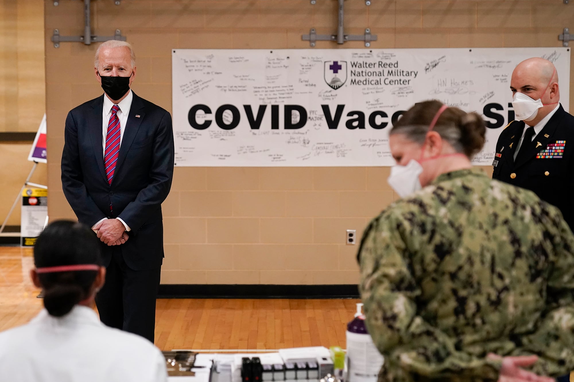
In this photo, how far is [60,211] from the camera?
475cm

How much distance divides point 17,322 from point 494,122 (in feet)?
13.2

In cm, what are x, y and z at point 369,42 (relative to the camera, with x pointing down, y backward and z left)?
(-123, -466, -68)

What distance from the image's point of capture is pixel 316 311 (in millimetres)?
4398

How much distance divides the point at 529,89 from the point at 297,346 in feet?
6.80

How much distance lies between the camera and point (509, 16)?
4664 mm

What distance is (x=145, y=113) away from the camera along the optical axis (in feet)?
8.57

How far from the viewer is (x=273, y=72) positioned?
4.67 metres

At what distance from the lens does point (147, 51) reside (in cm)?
465

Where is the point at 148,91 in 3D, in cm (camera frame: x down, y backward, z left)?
(-83, -468, 115)

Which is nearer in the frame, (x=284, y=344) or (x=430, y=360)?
(x=430, y=360)

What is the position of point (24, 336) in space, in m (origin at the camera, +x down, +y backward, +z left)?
(0.30, -1.16, 0.54)

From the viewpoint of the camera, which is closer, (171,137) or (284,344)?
(171,137)

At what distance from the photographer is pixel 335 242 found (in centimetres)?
480

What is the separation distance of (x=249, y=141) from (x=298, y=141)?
1.33 feet

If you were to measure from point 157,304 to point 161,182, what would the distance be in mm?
2295

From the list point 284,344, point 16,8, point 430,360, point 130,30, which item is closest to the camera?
point 430,360

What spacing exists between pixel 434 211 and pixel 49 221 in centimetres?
452

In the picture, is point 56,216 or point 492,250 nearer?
point 492,250

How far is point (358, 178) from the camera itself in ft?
15.6

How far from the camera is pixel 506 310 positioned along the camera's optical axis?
4.02ft

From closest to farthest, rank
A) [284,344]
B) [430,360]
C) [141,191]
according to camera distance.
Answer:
[430,360] < [141,191] < [284,344]

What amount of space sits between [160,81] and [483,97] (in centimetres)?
269
